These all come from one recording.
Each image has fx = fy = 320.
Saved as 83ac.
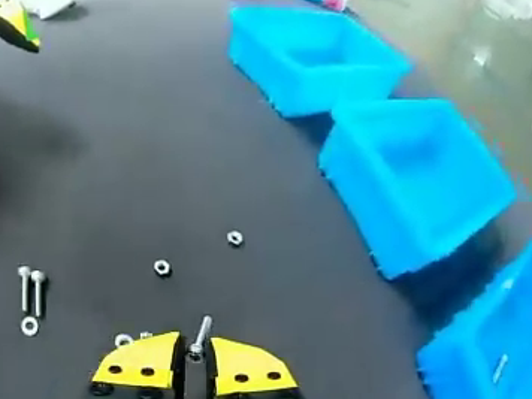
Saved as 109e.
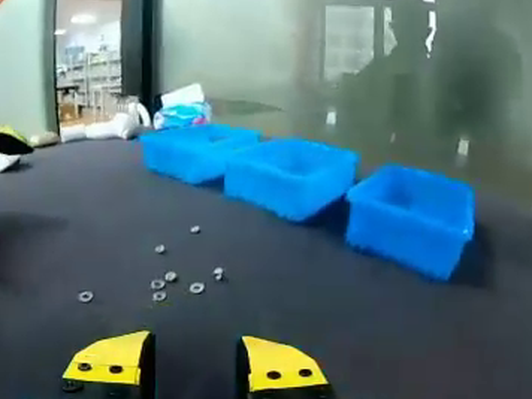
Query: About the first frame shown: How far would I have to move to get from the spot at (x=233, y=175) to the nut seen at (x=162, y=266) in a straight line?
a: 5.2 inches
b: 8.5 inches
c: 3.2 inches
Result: c: 3.2 inches
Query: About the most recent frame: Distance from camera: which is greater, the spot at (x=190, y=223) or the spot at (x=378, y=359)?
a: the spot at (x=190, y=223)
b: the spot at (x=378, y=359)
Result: a: the spot at (x=190, y=223)
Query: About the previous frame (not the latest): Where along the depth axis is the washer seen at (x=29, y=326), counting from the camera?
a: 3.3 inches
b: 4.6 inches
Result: b: 4.6 inches
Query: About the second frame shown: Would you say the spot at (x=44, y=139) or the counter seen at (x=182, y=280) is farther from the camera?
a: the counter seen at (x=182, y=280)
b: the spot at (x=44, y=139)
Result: b: the spot at (x=44, y=139)
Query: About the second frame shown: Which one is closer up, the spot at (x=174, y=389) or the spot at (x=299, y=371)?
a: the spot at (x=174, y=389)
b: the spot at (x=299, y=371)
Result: b: the spot at (x=299, y=371)
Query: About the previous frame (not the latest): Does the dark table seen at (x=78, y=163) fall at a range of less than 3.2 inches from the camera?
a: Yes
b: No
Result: b: No
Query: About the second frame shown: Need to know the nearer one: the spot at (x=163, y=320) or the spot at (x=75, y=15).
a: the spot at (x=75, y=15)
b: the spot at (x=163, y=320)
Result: b: the spot at (x=163, y=320)
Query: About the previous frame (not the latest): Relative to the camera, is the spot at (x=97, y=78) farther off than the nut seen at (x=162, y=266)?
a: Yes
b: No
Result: a: Yes
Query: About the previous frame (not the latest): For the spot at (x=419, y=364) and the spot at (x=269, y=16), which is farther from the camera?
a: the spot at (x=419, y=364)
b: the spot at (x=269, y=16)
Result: b: the spot at (x=269, y=16)
